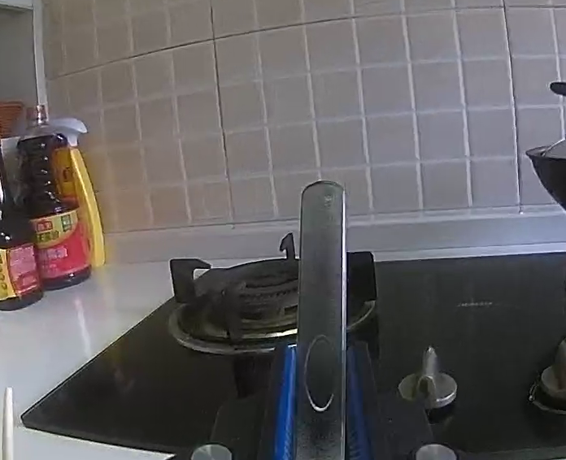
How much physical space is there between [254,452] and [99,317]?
561mm

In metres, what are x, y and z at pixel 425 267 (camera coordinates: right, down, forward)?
(0.183, 0.048, 0.621)

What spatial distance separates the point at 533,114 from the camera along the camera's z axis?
2.150 feet

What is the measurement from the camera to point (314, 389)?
0.338 ft

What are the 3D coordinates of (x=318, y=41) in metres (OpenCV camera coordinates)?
(0.050, -0.286, 0.717)

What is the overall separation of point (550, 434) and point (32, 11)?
3.284 ft

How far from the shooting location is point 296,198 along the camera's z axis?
78.0cm

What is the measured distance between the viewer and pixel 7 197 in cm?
66.0

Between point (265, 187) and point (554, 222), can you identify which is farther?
point (265, 187)

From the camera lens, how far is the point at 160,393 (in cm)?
38.3

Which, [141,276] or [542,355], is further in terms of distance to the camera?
[141,276]

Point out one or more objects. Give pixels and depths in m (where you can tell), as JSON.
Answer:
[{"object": "black gas hob", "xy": [487, 331], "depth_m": 0.411}, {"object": "clear plastic spoon", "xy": [322, 283]}]

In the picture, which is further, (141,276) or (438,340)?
(141,276)

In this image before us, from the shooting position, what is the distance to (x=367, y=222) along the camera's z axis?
0.744 meters

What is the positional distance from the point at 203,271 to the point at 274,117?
0.309 m

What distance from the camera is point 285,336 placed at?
44.8 centimetres

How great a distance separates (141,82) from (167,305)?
41.4cm

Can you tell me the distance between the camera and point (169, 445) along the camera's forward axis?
1.018 ft
